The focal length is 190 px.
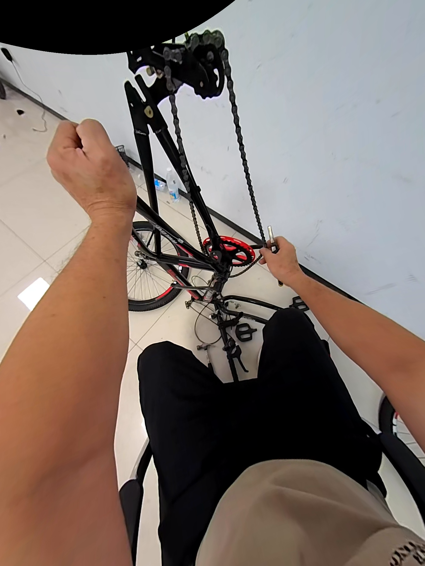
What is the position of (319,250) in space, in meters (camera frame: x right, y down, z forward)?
(0.570, -0.173, 0.994)

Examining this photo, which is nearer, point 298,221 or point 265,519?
point 265,519

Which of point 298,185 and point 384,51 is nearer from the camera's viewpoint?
point 384,51

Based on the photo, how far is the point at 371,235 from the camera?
748 millimetres

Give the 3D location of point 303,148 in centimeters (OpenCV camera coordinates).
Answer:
(33.3, -49.4, 68.2)

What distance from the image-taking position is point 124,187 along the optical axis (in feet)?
0.724

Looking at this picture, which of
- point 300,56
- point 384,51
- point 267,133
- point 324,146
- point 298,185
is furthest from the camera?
point 298,185

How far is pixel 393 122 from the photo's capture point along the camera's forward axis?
0.466m

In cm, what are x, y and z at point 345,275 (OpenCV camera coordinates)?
(73.1, -4.2, 102.4)

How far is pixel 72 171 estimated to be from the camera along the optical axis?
0.200 m

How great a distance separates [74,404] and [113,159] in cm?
23.1

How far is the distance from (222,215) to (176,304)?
25.76 inches

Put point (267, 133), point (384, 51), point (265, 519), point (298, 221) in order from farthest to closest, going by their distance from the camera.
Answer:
point (298, 221) → point (267, 133) → point (384, 51) → point (265, 519)

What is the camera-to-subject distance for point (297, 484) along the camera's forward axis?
0.823 ft

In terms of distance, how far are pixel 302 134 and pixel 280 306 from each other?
712mm

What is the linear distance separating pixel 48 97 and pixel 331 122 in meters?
2.258

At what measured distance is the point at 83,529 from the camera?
0.106 meters

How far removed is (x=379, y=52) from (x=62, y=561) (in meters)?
0.864

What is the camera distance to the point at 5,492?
9.7 cm

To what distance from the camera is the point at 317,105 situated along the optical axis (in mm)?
576

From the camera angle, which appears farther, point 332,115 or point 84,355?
point 332,115

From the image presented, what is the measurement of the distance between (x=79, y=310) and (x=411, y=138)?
768mm

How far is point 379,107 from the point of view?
474mm
